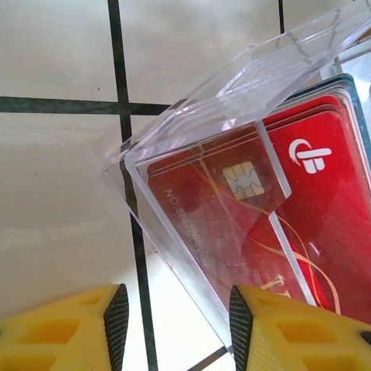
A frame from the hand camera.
Seen from the camera, pixel 161,284 lies at a depth of 4 inches.
Ranking pixel 68,44 and pixel 171,82 by depth, the farther comes out as pixel 171,82.
The distance from the camera to pixel 79,111 comes out to 3 inches.
